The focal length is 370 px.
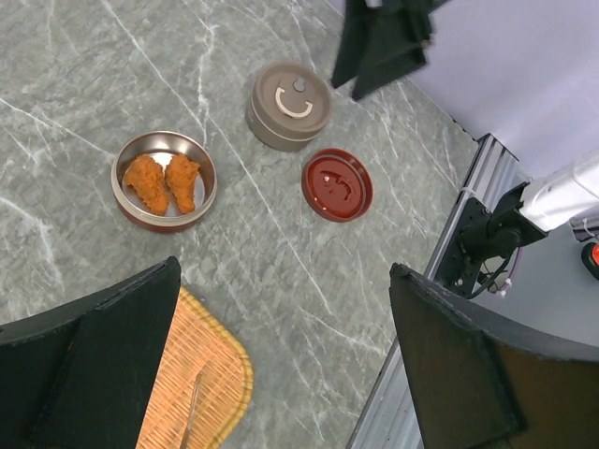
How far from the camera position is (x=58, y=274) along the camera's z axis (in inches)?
15.26

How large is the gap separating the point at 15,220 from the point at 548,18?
2.665 feet

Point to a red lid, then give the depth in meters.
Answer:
[337, 183], 0.569 meters

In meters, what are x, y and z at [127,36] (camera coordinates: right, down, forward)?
(-0.239, -0.266, 0.509)

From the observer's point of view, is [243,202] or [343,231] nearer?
[243,202]

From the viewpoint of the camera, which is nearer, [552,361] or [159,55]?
[552,361]

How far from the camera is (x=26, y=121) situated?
1.385 feet

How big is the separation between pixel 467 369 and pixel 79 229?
43.5cm

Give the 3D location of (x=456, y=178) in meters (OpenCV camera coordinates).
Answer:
(0.302, -0.093, 0.698)

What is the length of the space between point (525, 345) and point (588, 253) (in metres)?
0.916

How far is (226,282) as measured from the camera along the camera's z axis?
0.458 metres

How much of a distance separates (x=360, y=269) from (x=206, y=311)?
0.781 ft

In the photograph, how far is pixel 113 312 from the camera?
9.7 centimetres

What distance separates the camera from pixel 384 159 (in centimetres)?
63.6

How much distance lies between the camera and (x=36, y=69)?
17.52 inches

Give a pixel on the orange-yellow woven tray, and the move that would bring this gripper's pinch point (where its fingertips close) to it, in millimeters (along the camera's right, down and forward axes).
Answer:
(192, 383), offset (-110, 154, 248)

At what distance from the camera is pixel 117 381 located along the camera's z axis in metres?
0.100

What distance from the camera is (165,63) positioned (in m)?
0.519

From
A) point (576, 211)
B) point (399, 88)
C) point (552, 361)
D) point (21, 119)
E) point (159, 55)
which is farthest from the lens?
point (399, 88)
